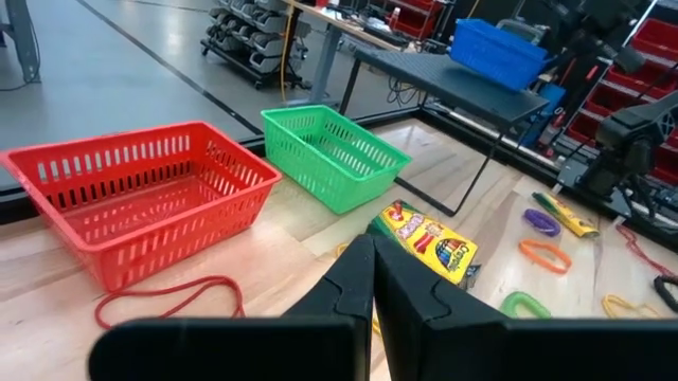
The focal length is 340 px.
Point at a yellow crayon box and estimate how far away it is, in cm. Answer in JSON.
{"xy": [431, 240], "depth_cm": 33.4}
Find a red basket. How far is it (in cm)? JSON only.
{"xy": [139, 196], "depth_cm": 29.8}
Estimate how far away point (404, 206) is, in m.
0.370
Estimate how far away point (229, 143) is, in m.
0.313
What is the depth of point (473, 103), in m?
0.384
